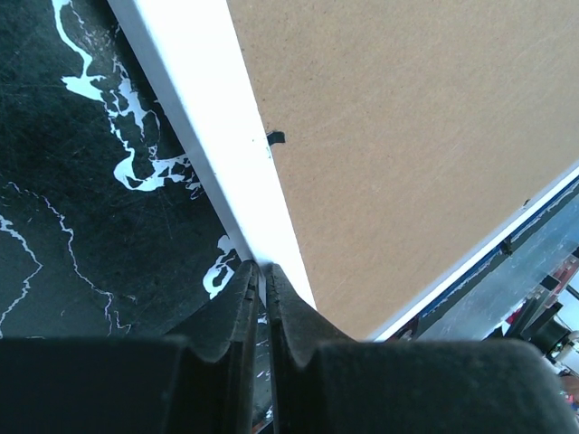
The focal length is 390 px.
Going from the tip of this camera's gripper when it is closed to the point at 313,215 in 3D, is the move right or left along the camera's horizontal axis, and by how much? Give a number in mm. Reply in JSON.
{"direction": "right", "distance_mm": 20}

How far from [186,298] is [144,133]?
3.24 inches

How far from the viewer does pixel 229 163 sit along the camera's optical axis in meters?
0.11

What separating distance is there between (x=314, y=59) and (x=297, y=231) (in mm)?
65

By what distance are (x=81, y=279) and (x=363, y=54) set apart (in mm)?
117

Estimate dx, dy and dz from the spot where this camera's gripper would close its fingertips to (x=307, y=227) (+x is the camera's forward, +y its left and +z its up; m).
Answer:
(0.006, -0.018, 0.015)

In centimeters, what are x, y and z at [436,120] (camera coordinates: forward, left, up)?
(16.6, -6.1, 4.0)

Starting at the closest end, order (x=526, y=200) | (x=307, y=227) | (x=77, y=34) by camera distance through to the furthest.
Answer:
(x=77, y=34) → (x=307, y=227) → (x=526, y=200)

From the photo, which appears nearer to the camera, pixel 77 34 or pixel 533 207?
pixel 77 34

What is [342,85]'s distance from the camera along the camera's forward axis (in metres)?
0.12

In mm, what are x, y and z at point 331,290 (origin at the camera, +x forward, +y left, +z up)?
(201, -21, -38)

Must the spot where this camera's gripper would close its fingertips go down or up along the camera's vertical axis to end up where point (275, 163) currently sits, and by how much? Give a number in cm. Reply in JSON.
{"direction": "up", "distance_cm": 3.6}

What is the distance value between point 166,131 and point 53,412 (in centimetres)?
9.9

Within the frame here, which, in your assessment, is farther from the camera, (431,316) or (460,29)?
(431,316)

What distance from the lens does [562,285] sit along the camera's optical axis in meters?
0.95

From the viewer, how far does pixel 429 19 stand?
12.9 centimetres

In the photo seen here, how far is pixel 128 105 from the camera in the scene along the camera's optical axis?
0.10 meters

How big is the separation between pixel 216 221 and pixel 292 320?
2.92 inches

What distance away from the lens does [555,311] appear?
1.07 m

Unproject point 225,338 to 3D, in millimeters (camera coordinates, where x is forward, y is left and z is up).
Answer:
(75, 13, -24)

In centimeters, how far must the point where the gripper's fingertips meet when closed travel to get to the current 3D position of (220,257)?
2.5

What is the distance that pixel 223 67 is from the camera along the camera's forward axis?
3.61 inches

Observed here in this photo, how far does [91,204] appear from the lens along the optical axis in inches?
4.53

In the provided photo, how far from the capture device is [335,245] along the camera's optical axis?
0.18 metres

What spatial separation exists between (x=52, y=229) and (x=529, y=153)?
273mm

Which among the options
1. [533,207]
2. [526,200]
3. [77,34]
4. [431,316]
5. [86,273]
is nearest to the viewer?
[77,34]

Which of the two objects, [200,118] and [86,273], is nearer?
[200,118]
